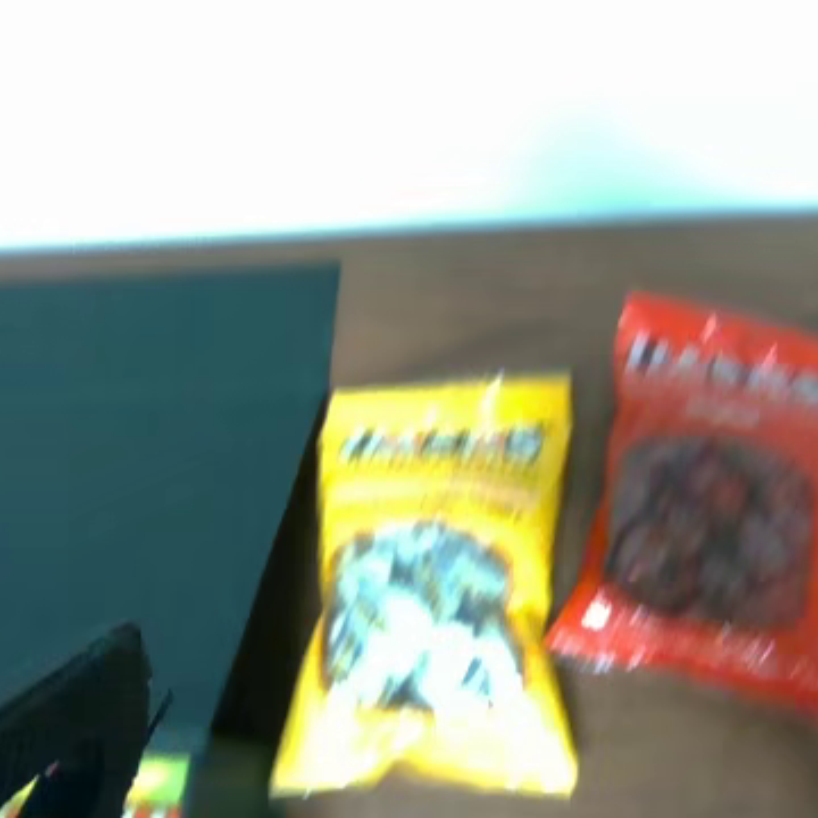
In the gripper's forward direction, the gap from the tips to the red Haribo bag at column 710, row 601 measures 0.150 m.
In the gripper's forward direction, the gap from the tips to the yellow bag at column 426, row 694 measures 0.129 m.
The tool-frame vertical offset from the gripper line to the yellow bag at column 426, row 694 comes out to 0.137 m down.
From the hand's current position, the red Haribo bag at column 710, row 601 is to the right.
